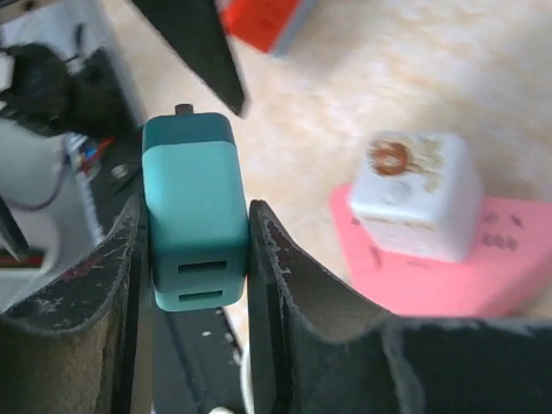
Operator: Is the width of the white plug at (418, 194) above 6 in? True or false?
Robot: false
